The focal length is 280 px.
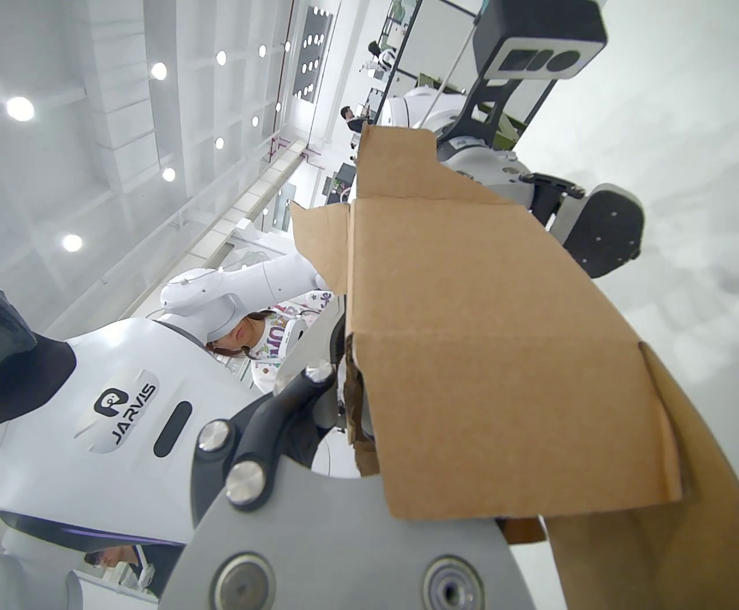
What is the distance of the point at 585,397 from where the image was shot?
62 mm

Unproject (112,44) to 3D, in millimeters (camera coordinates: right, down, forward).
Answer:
(-3077, -2981, 3011)

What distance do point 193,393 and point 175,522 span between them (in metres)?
0.157

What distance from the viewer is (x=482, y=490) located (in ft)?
0.173

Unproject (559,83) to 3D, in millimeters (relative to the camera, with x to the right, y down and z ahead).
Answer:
(314, -323, 408)

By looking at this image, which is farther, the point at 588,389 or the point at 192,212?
the point at 192,212

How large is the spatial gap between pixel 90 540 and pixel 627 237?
58.2cm

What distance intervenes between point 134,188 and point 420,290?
552.4 cm

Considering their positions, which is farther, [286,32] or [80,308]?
[286,32]

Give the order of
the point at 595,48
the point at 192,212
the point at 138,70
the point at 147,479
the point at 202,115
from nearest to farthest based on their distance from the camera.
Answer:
the point at 595,48, the point at 147,479, the point at 138,70, the point at 202,115, the point at 192,212

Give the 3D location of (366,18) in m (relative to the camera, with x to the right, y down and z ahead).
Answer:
(0.071, -5.132, 4.980)

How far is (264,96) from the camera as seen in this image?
5.824 metres

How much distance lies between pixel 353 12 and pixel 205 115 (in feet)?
11.382

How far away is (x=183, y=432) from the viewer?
13.40 inches

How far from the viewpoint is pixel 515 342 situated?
6.9 centimetres

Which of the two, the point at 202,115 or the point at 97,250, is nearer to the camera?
the point at 97,250

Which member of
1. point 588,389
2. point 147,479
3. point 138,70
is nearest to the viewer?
point 588,389

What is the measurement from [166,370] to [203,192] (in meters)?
5.872

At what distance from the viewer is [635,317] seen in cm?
22.6

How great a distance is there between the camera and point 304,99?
6055 mm

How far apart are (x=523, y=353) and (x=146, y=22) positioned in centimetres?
559.5

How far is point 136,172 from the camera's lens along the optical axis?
4.025 meters

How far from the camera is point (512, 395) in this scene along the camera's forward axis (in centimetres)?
6.3
